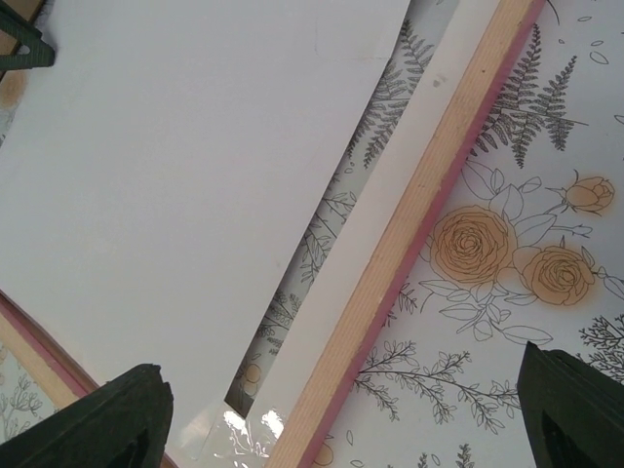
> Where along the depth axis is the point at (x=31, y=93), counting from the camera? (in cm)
Approximately 40.9 cm
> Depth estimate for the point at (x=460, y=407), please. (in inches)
Approximately 7.4 in
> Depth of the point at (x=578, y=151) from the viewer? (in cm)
Approximately 18.9 cm
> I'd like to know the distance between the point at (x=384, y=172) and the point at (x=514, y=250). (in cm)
Approximately 7.7 cm
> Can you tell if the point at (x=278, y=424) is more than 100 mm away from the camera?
Yes
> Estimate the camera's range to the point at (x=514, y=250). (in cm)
Approximately 19.2 cm
